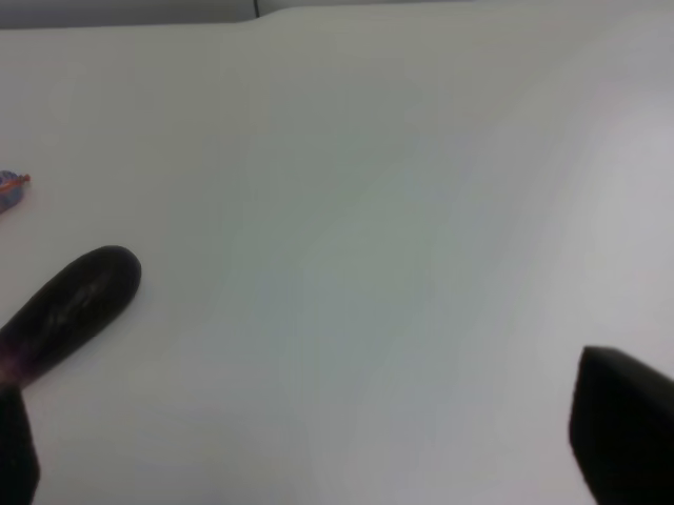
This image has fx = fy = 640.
Input: Let me know the depth of the spot at 540,323.
Output: ~41.7 centimeters
Input: Let me know the depth of the spot at 579,149.
Output: ~50.0 centimeters
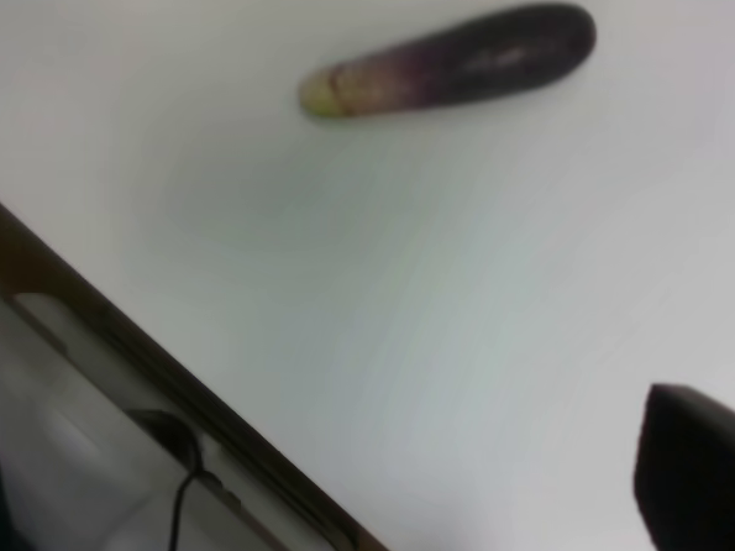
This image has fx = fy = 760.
Input: Let me know the depth of the spot at 116,457.
Output: ~54.3 centimeters
Input: Let me know the depth of the spot at 530,349.
Output: ~37.7 centimeters
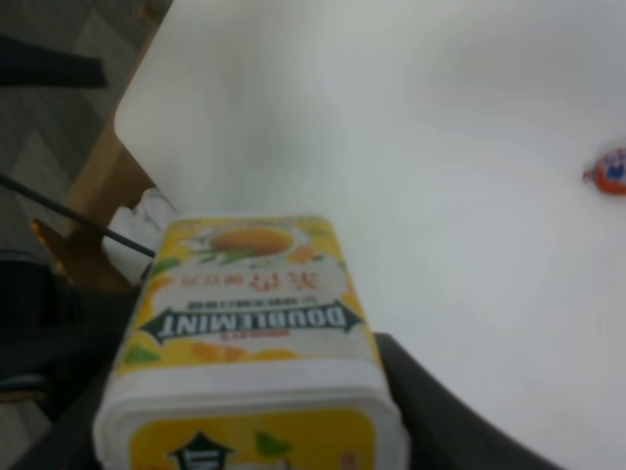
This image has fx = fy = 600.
Input: Let me know the depth of the spot at 140,102.
Output: ~67.2 centimeters
Input: Let me know the depth of the spot at 43,135.
Output: ~192.1 centimeters
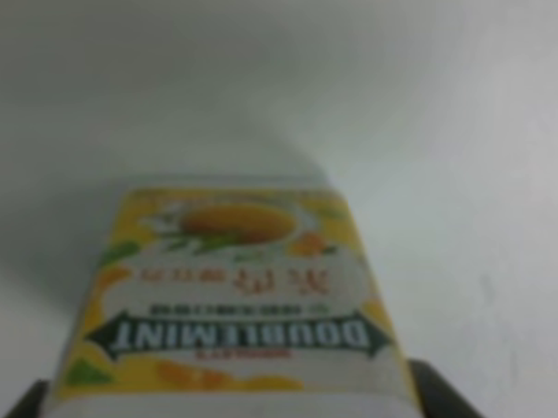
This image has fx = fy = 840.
Input: Let me know the depth of the spot at 183,110.
Output: ~14.5 centimeters
Input: Let me know the depth of the spot at 225,374.
Output: ~8.9 centimeters
